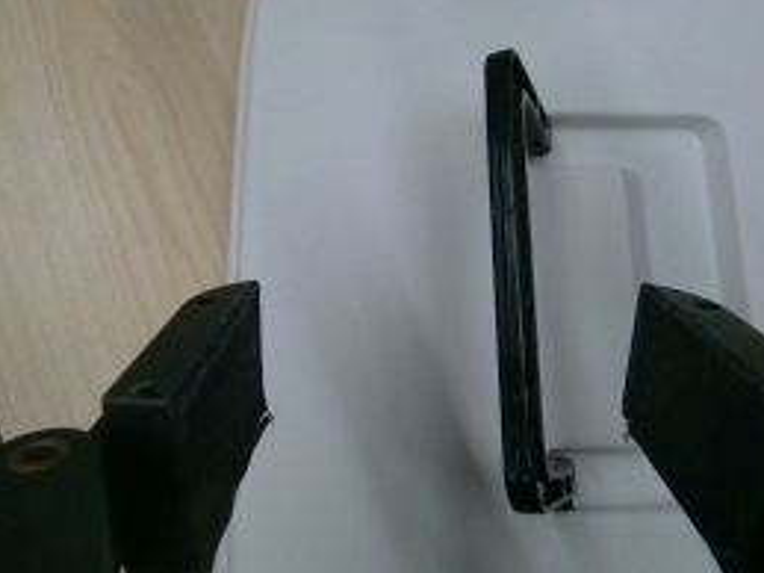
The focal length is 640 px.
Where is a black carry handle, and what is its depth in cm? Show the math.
Position in the image: (520, 134)
Endpoints: (509, 51), (542, 513)
Span in the image = √((542 − 509)² + (513 − 51)²) = 463 px
Physical span ≈ 10.4 cm
Distance from the camera = focal length × physical span ÷ span in the image = 640 × 10.4 ÷ 463 = 14.4 cm
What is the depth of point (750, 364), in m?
0.076
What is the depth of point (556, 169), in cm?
18.9
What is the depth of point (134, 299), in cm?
20.5
